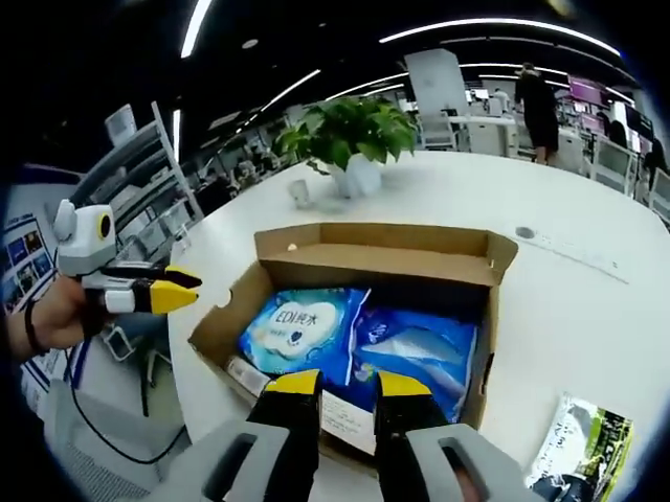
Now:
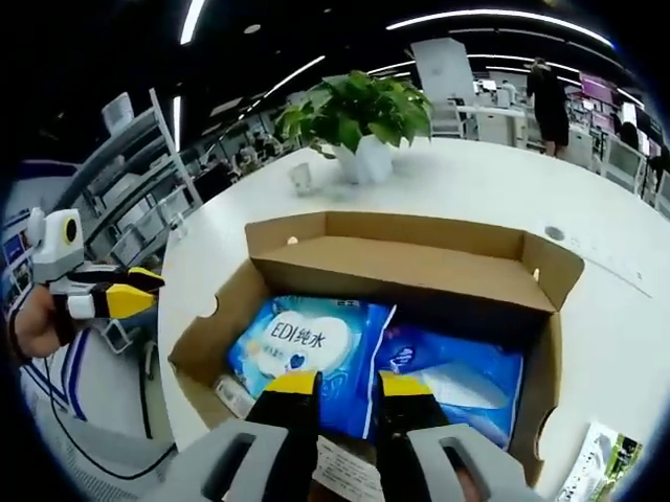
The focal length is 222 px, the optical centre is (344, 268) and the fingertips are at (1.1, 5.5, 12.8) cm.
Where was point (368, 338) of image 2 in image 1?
[349, 312]
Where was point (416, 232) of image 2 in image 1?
[397, 237]
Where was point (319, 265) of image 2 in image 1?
[316, 262]
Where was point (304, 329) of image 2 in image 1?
[302, 313]
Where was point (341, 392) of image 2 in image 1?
[330, 354]
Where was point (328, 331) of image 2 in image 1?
[320, 312]
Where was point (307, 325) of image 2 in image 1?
[304, 310]
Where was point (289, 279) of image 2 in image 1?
[290, 276]
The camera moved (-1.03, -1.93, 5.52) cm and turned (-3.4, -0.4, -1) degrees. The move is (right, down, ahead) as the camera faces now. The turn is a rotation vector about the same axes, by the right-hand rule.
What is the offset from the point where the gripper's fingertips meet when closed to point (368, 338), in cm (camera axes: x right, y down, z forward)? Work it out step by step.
In image 1: (349, 312)
Lens distortion: small
Without the rotation = (349, 312) rotated by (3.4, 0.4, 1) degrees = (350, 299)
Shift in y = 299 − 338 = -39 px
Pixels from centre = 299 − 268 = 31 px
Depth = (focal length × move down − pixels from centre × move ahead) / shift = (222 × (-1.93) − 31 × 5.52) / (-39) = (-428.46 − 171.12) / (-39) = -599.58 / (-39) = 15.4 cm
Right of the camera ≈ 1.7 cm
Down from the camera ≈ 5.1 cm
From the fingertips = (right, down, depth) − fingertips = (1.7, 5.1, 15.4) − (1.1, 5.5, 12.8) = (0.6, -0.4, 2.6) cm
Is that point where the fingertips would close? no
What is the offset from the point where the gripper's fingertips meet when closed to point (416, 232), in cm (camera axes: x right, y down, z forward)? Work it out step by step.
In image 1: (397, 237)
Lens distortion: too large to triangulate
Estimated depth ≈ 28.5 cm
Right of the camera ≈ 9.6 cm
Down from the camera ≈ -4.8 cm
From the fingertips = (right, down, depth) − fingertips = (9.6, -4.8, 28.5) − (1.1, 5.5, 12.8) = (8.5, -10.3, 15.7) cm
Is that point where the fingertips would close? no
